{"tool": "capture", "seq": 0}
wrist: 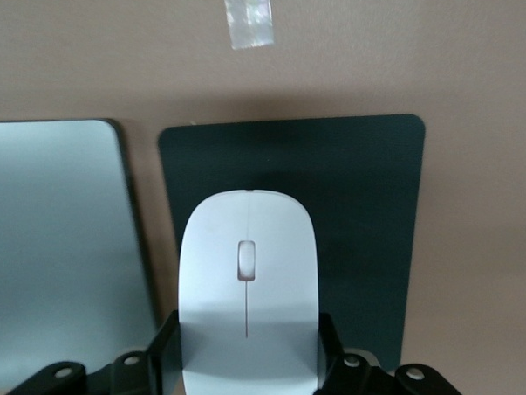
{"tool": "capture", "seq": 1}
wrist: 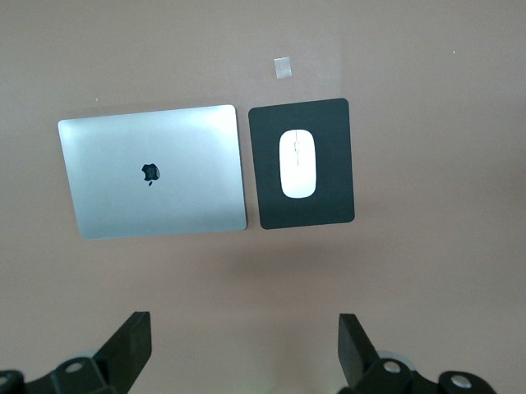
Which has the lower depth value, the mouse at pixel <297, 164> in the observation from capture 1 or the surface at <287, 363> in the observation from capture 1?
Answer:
the mouse at pixel <297, 164> in the observation from capture 1
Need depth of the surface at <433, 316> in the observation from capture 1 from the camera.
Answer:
0.585 metres
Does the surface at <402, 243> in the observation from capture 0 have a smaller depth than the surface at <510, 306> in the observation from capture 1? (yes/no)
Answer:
yes
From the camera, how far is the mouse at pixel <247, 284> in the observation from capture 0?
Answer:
0.139 metres
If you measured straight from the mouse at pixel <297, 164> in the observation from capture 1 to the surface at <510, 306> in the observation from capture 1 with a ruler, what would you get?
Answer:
0.465 metres
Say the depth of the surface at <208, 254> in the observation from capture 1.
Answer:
0.581 metres
